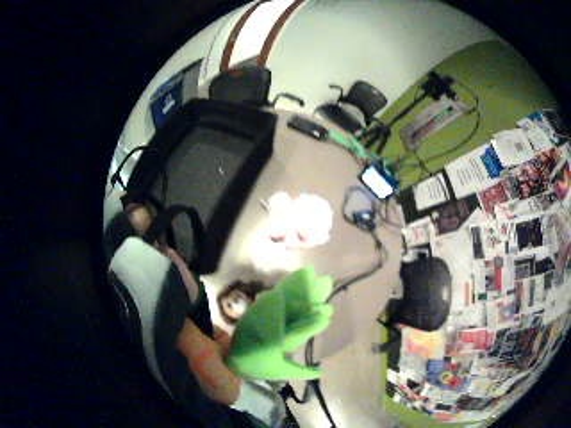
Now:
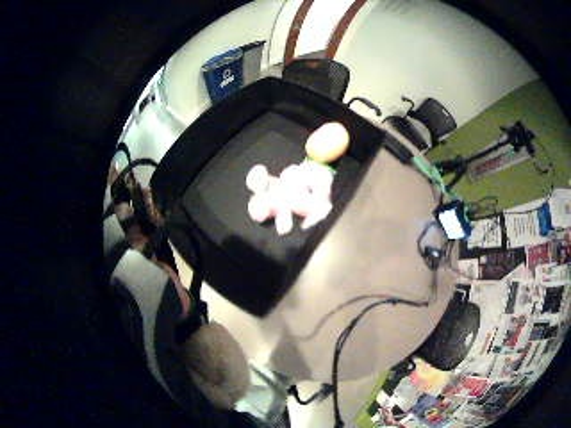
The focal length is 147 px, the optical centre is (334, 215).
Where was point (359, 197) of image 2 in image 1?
[275, 178]
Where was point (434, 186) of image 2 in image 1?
[354, 154]
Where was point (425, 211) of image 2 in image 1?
[350, 180]
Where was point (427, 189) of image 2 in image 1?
[349, 159]
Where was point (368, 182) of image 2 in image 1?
[283, 165]
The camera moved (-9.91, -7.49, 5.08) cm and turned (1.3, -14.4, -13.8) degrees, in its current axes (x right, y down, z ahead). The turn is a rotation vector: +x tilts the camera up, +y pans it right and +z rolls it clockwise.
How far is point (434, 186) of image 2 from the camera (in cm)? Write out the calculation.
In image 1: (354, 154)
Lens distortion: too large to triangulate
Estimated depth: about 47.3 cm
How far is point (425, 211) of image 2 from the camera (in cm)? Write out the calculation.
In image 1: (350, 180)
Lens distortion: too large to triangulate
Estimated depth: about 42.0 cm
